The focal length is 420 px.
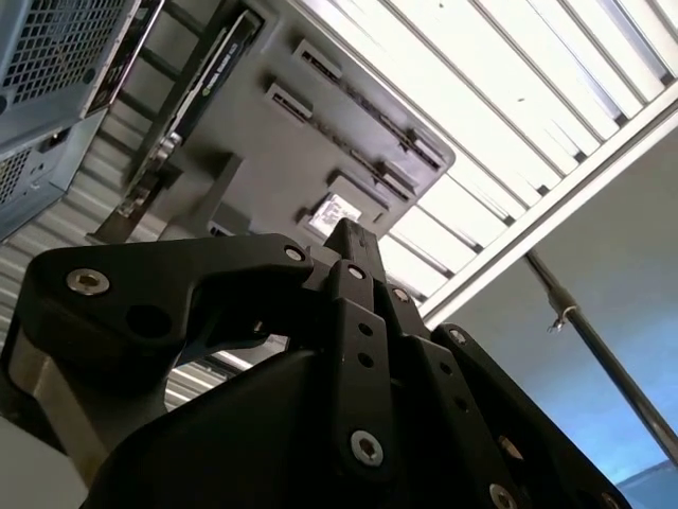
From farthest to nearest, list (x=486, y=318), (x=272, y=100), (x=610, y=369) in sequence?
(x=486, y=318) → (x=610, y=369) → (x=272, y=100)

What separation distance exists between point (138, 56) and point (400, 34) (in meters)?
0.198

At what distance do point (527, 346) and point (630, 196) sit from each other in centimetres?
64.7

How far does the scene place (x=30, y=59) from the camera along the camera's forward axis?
0.610 ft

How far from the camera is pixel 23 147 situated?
9.14 inches

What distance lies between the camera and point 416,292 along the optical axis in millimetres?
440

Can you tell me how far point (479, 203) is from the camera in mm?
384

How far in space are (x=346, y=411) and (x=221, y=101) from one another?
0.310m

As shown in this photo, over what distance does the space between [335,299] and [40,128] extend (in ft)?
0.761

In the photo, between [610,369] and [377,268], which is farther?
[610,369]

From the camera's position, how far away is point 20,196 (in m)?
0.321

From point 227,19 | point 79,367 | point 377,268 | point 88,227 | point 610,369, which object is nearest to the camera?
point 79,367

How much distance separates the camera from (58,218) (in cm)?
38.6

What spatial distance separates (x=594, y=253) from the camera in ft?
3.631

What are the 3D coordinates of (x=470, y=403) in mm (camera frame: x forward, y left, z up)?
(83, -26, -30)

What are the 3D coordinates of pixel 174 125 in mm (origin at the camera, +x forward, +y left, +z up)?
(263, 104, 81)

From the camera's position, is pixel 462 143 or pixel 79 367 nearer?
pixel 79 367

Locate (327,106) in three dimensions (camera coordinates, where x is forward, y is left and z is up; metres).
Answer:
(0.327, 0.008, 0.115)

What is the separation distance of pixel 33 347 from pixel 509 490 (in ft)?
0.262

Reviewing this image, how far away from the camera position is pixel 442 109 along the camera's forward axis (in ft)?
1.110

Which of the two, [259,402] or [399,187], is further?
[399,187]

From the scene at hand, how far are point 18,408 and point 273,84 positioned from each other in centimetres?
27.2

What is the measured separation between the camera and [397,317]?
111mm
